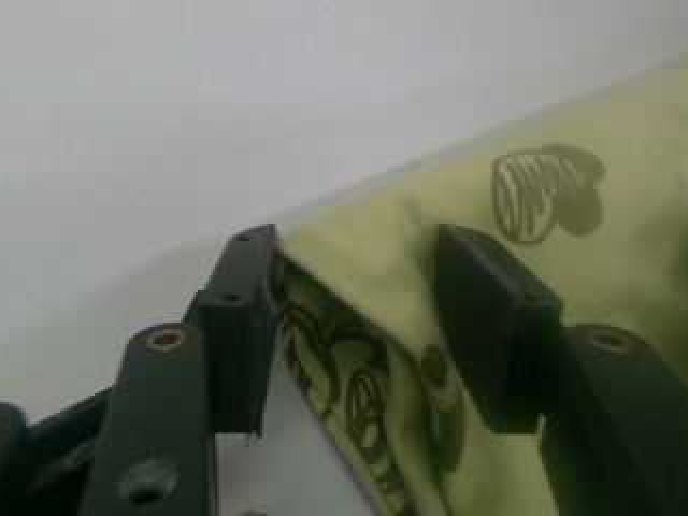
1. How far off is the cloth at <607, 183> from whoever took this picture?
15.2 cm.
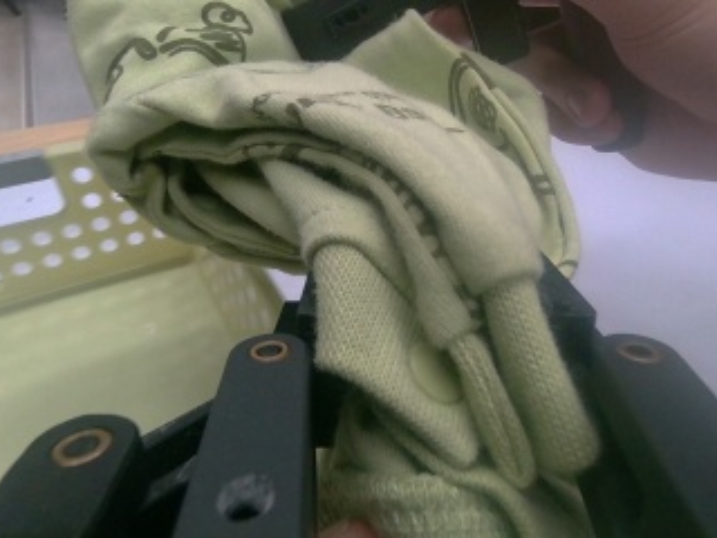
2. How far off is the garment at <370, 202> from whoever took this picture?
8.9 cm.
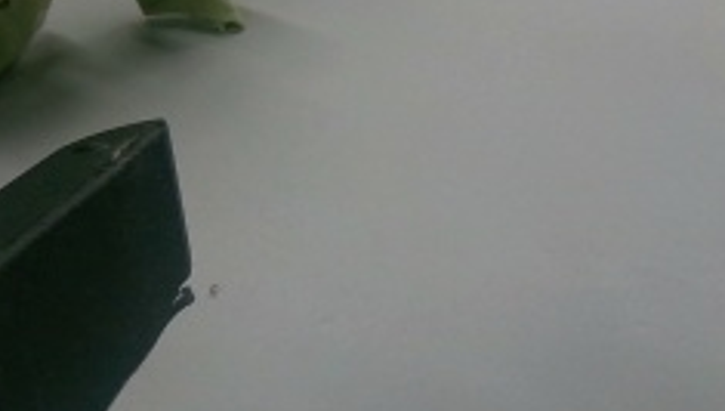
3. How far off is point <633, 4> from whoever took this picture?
33.9 cm.
